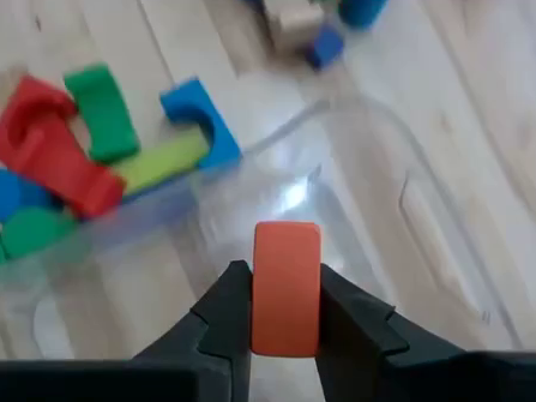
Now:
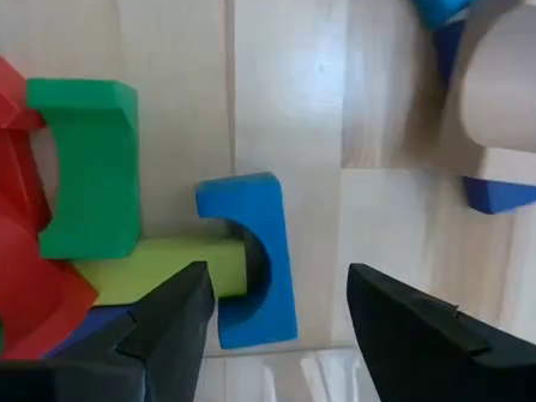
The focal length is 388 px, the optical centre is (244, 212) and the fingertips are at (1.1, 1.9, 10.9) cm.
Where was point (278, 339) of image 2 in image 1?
[232, 159]
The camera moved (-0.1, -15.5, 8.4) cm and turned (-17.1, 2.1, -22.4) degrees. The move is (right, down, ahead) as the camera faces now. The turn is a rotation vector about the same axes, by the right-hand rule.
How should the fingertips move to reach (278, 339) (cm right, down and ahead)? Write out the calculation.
Match in image 1: (232, 159)
Lens distortion: small
With the camera's turn undone = (232, 159) rotated by (17.1, -2.1, 22.4) degrees = (263, 32)
Disparity in y = 32 - 339 = -307 px
Pixels from centre = 32 - 212 = -180 px
Depth = (focal length · move down - pixels from centre · move ahead) / disparity = (388 · (-15.5) - (-180) · 8.4) / (-307) = (-6014 - (-1512)) / (-307) = -4502 / (-307) = 14.7 cm
Right of the camera = (x - centre x) · depth / focal length = (278 - 244) · 14.7 / 388 = 1.3 cm
Down from the camera = (y - centre y) · depth / focal length = (339 - 212) · 14.7 / 388 = 4.8 cm
Offset = (right, down, depth) - fingertips = (1.3, 4.8, 14.7) - (1.1, 1.9, 10.9) = (0.2, 2.9, 3.8) cm
Is that point where the fingertips would close? no
